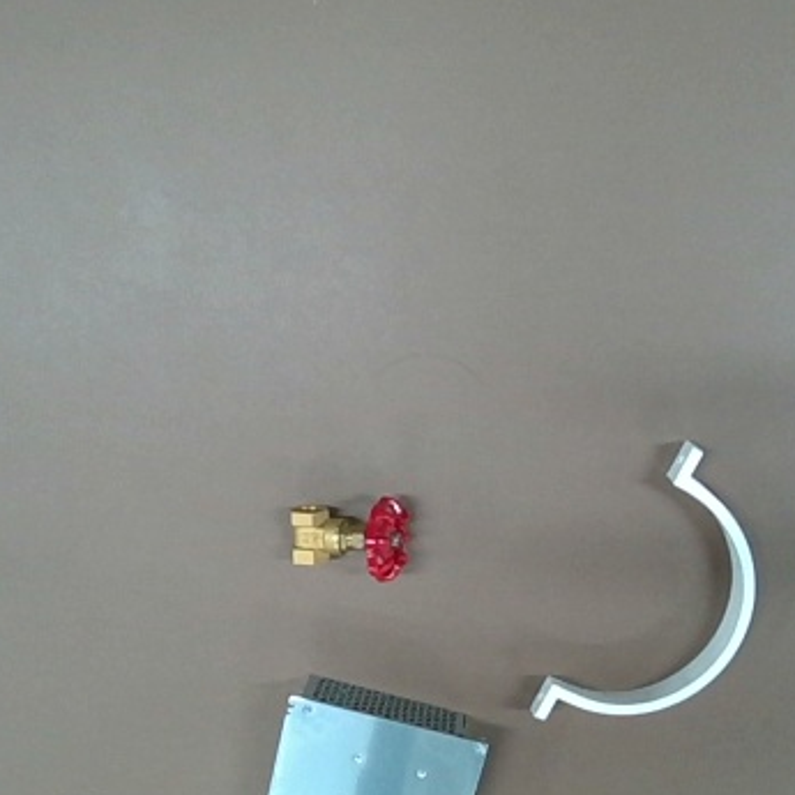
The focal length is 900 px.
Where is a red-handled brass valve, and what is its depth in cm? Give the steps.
Position in the image: (326, 533)
Edges: (293, 539), (409, 539)
Span in the image = 409 − 293 = 116 px
Real span ≈ 7.2 cm
Depth = focal length × real span ÷ span in the image = 900 × 7.2 ÷ 116 = 55.9 cm
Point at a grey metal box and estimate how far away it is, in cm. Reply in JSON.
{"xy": [379, 773], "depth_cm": 57.1}
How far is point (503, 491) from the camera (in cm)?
56.7
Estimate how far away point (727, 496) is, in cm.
56.0
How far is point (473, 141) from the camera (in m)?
0.523
